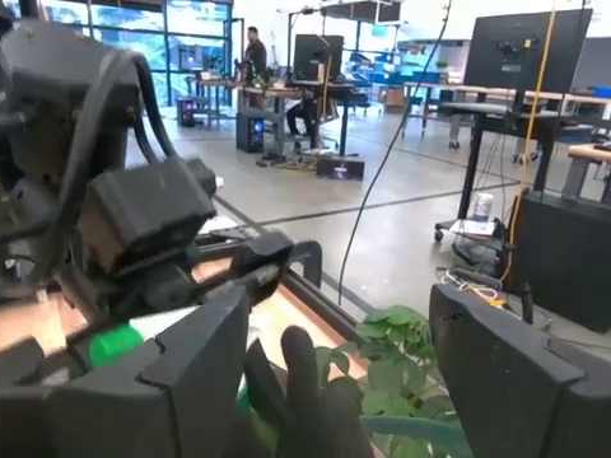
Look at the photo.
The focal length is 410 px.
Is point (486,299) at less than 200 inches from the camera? yes
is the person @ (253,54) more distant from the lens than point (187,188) yes
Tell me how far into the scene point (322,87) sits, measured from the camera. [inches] 168.8 inches
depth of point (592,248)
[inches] 76.0 inches
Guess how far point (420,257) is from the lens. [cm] 271.2 centimeters
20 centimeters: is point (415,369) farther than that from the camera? yes
